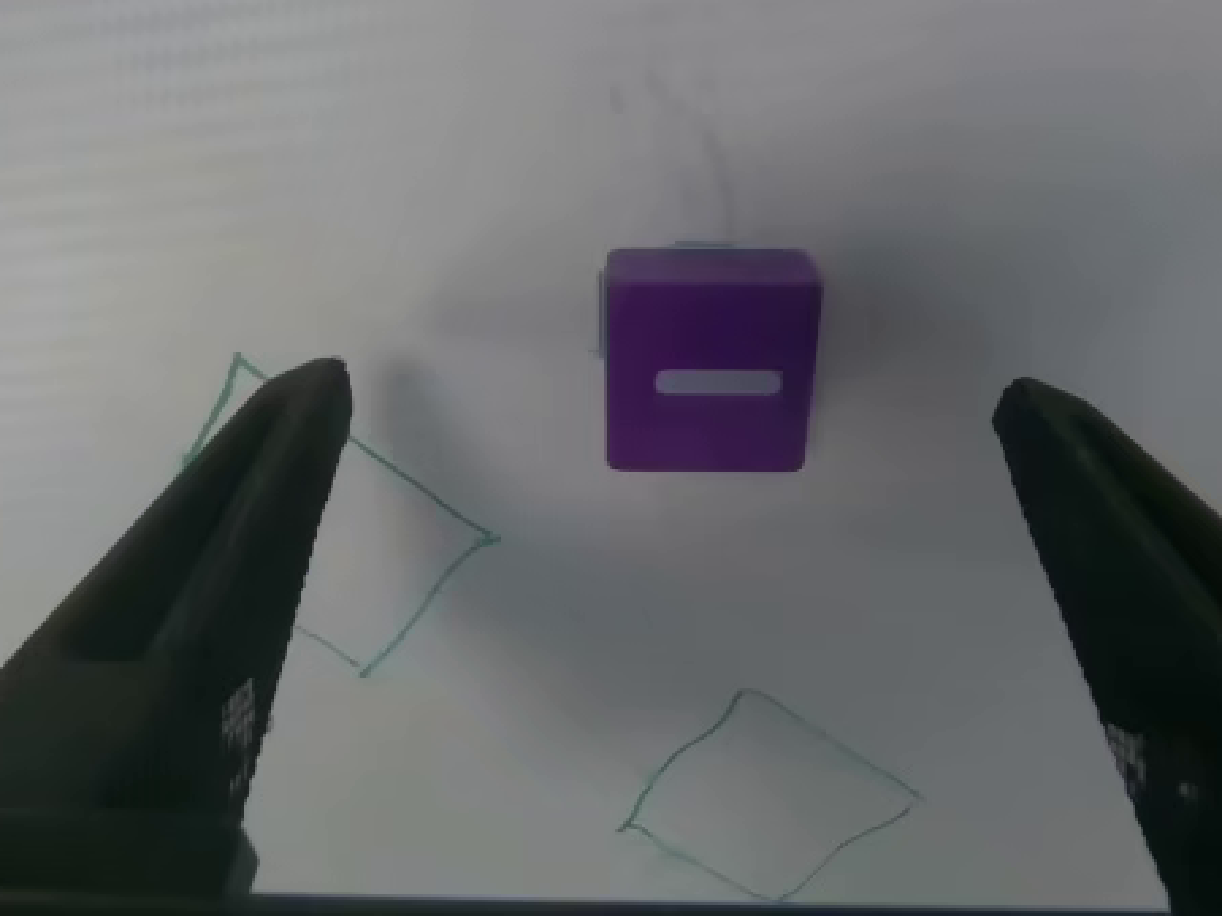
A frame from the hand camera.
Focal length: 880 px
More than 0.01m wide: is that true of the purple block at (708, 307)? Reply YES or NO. YES
